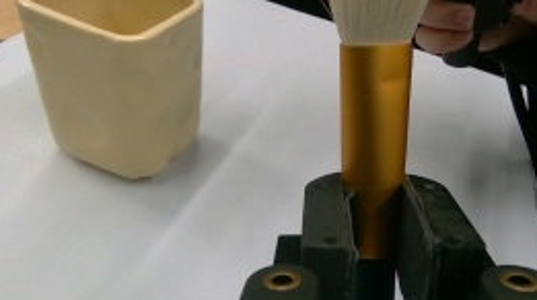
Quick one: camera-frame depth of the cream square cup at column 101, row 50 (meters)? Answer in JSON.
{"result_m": 0.242}
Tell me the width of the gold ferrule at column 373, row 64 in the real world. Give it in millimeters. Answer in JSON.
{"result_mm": 13}
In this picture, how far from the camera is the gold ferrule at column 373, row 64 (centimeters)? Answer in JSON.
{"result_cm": 8.3}
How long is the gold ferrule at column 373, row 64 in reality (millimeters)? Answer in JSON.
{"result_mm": 42}
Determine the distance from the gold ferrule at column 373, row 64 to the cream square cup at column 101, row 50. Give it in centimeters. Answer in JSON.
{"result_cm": 21.5}
